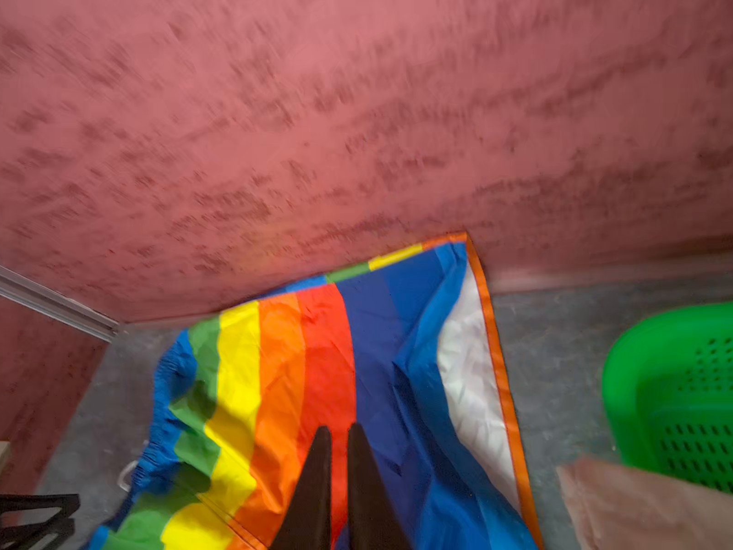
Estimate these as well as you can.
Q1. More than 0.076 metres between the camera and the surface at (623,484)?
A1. yes

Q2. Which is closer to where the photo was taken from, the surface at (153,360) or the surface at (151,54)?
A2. the surface at (151,54)

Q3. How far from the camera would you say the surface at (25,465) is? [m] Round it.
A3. approximately 0.51 metres

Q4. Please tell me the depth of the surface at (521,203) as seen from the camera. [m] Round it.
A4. approximately 0.30 metres

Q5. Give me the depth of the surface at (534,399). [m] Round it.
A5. approximately 0.32 metres

